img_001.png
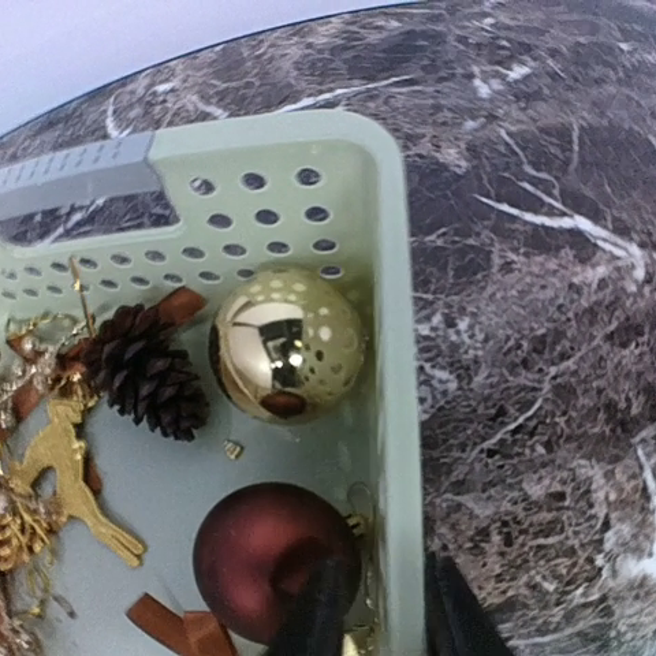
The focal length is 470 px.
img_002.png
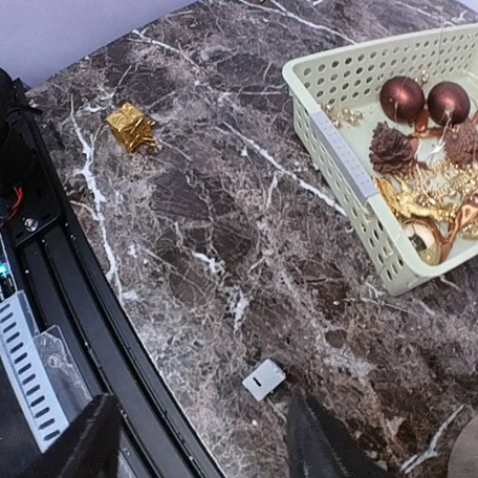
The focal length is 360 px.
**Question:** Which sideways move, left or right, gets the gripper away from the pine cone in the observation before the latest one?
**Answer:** right

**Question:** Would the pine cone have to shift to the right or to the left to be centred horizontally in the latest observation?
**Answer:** left

